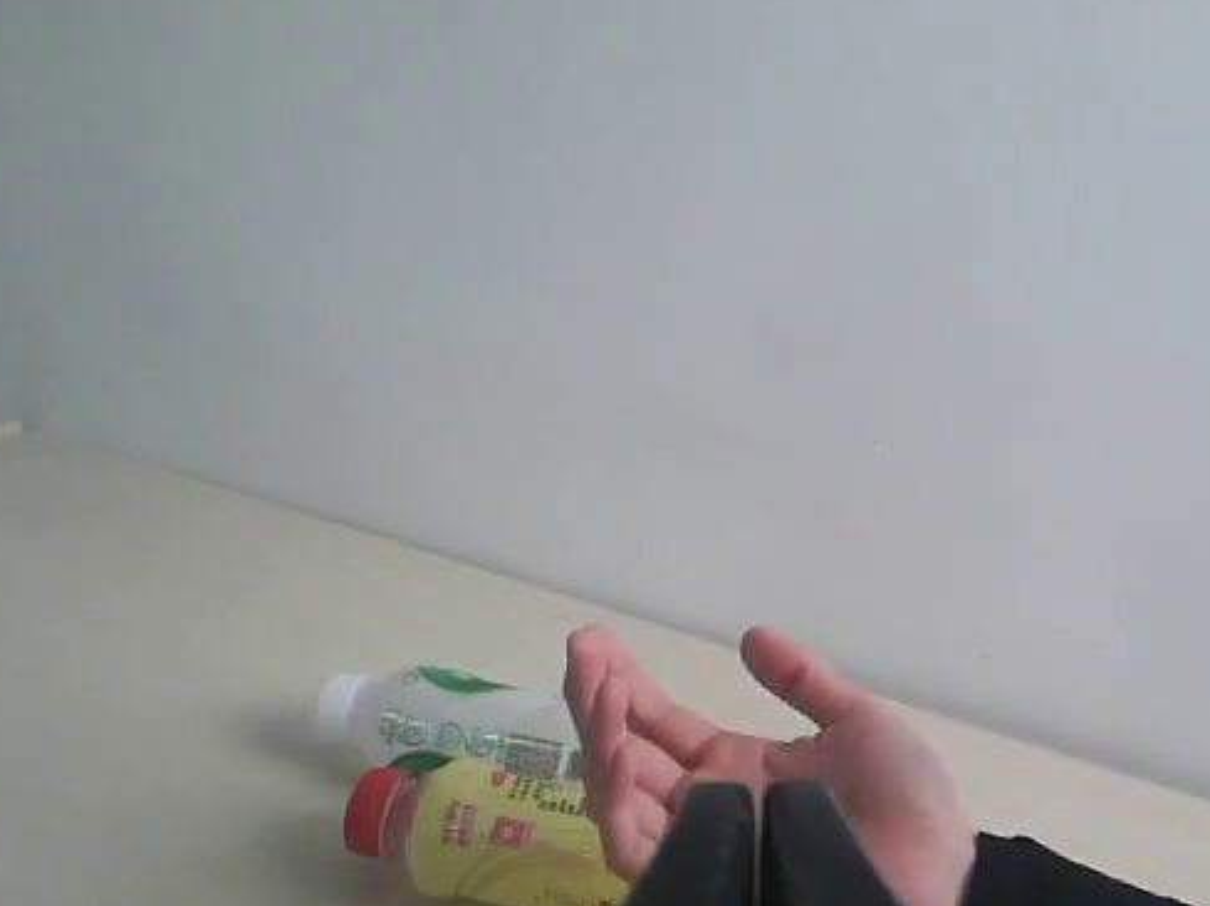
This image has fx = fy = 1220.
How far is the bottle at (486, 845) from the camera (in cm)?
51.9
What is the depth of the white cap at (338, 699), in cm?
61.9
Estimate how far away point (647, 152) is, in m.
0.742
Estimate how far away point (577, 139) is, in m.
0.757
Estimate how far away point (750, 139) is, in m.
0.714
